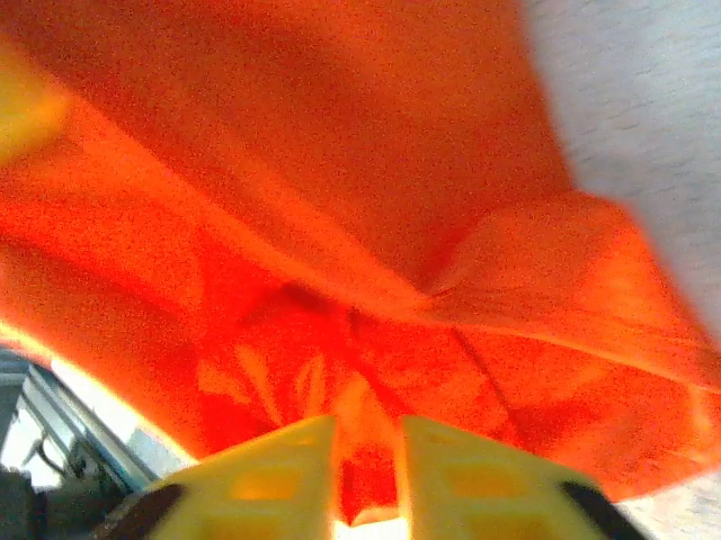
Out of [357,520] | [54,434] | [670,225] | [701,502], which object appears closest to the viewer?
[701,502]

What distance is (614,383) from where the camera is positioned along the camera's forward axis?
0.21 metres

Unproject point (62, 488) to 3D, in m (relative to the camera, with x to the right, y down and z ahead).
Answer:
(-0.284, 0.204, 0.414)

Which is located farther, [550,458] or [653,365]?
[550,458]

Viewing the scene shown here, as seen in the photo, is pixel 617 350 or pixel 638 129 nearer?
pixel 617 350

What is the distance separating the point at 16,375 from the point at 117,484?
1.083ft

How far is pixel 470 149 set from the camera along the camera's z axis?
0.27m

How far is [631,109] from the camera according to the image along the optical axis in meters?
0.24

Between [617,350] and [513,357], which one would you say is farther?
[513,357]

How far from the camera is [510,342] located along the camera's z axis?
0.25m

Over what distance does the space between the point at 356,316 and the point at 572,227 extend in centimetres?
15.1

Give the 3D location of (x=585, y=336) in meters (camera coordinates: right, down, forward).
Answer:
(0.100, 0.028, 0.197)

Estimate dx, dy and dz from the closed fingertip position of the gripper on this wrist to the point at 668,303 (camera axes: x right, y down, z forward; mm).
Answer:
(134, -22, 99)

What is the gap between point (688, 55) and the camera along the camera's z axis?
23.0cm

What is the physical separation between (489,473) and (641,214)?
21.1 cm

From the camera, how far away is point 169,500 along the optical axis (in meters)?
0.06

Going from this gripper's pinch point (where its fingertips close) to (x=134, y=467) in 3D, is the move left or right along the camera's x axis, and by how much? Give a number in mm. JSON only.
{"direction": "left", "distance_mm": 235}

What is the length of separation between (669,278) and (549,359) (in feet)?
0.23

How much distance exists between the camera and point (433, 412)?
26.7 centimetres

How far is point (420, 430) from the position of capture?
8.2 centimetres

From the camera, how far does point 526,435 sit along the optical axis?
0.23 meters

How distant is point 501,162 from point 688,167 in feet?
0.30

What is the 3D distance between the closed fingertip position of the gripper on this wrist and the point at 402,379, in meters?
0.19

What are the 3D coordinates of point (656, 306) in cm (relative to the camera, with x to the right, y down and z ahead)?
(12.9, 1.4, 19.2)

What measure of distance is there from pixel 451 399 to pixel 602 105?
0.19 metres

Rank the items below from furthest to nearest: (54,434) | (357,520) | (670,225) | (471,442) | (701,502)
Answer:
1. (54,434)
2. (357,520)
3. (670,225)
4. (701,502)
5. (471,442)

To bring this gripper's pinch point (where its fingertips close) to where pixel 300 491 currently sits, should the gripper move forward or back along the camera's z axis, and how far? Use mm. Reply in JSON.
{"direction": "back", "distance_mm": 29}
